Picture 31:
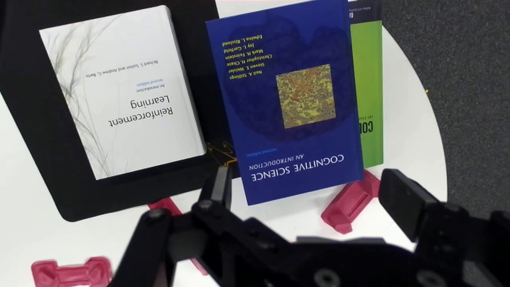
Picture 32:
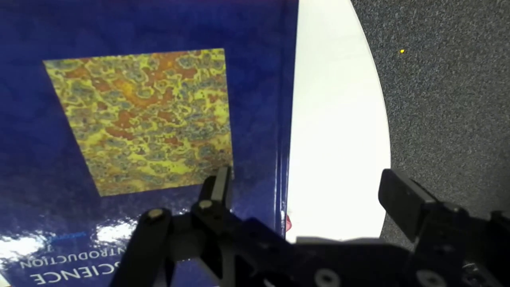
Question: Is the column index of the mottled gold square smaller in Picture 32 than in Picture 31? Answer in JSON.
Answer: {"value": "yes"}

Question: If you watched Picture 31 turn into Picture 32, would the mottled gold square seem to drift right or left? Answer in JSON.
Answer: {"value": "left"}

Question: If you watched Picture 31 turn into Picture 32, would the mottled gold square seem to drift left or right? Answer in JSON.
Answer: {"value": "left"}

